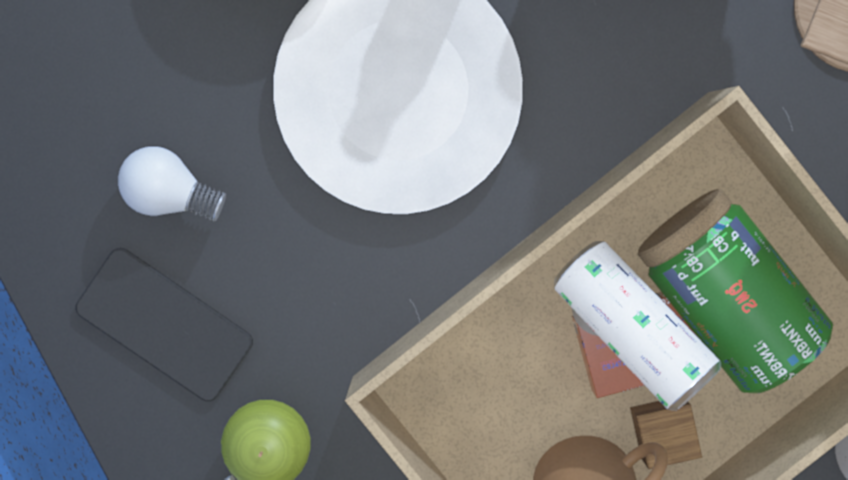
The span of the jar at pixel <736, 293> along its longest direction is 15.4 cm.
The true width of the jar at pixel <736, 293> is 8.8 cm.
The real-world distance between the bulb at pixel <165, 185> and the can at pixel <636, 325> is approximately 39.0 cm.
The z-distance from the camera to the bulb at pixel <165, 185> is 117.5 cm.
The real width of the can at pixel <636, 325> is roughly 5.2 cm.
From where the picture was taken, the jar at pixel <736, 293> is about 110.6 cm away.
